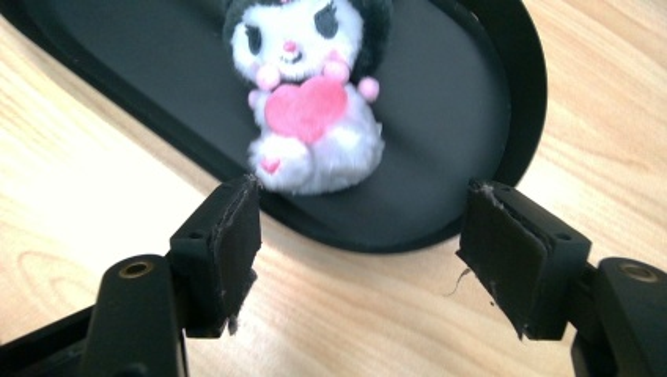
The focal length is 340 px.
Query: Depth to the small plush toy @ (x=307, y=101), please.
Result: 13.1 centimetres
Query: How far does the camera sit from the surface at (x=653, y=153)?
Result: 18.3 centimetres
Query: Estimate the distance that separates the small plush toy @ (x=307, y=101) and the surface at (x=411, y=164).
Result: 7.2 centimetres
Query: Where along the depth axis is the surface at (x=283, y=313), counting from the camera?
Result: 17.1 centimetres
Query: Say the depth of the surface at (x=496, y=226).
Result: 8.6 centimetres
